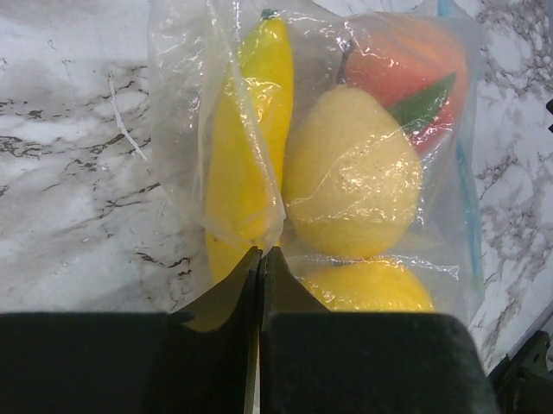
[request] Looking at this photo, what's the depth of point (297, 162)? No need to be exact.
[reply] Roughly 17cm
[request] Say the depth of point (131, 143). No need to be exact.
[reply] Roughly 16cm
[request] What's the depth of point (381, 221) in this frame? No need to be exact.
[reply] Roughly 17cm
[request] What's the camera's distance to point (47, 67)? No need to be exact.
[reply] Roughly 14cm
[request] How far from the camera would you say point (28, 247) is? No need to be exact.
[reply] Roughly 14cm
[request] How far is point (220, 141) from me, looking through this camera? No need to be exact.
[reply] Roughly 14cm
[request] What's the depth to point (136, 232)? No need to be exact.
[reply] Roughly 16cm
